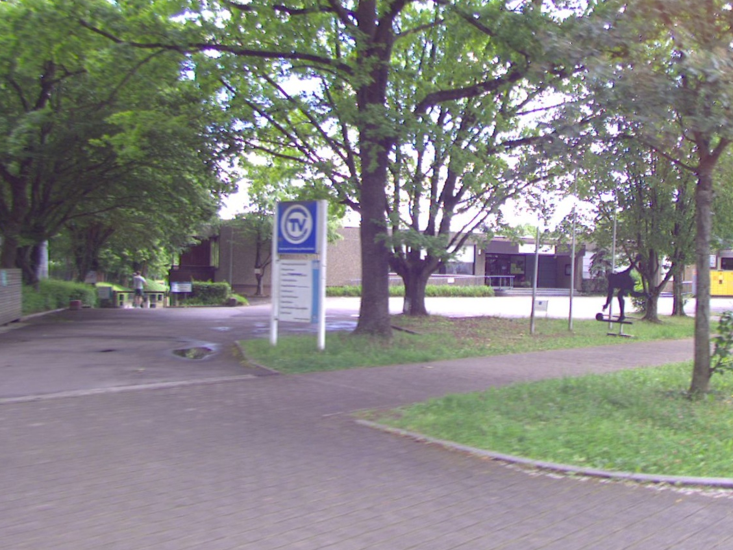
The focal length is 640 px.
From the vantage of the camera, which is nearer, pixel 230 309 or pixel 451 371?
pixel 451 371

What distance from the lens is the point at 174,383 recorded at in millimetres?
9109

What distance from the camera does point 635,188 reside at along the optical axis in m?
26.3

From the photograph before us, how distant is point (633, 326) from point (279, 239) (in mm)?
14558

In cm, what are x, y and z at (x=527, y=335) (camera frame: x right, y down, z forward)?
(425, 152, 1666)

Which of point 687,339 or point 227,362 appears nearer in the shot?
point 227,362

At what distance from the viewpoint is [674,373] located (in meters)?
8.65

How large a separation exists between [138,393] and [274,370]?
2.51m

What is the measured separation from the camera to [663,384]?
791 centimetres

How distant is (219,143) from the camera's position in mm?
29002

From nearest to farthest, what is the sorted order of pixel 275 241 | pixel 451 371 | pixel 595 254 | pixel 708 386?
pixel 708 386 < pixel 451 371 < pixel 275 241 < pixel 595 254

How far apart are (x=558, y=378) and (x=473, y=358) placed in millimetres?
3730

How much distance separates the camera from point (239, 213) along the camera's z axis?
35057 mm

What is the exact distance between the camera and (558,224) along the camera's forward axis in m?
26.2

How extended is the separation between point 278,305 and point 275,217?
1.72m

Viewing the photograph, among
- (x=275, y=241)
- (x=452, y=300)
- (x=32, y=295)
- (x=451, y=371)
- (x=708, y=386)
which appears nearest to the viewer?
(x=708, y=386)

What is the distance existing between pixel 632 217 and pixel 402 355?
59.6 feet

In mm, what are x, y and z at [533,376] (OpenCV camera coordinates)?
(2380, 1393, 9000)

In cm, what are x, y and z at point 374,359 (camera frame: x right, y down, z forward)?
(16, 147, 1172)

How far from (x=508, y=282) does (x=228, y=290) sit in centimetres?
2151

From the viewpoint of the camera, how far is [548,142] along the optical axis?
8291 mm

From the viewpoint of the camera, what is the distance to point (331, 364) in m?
11.0

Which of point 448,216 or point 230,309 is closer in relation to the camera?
point 448,216
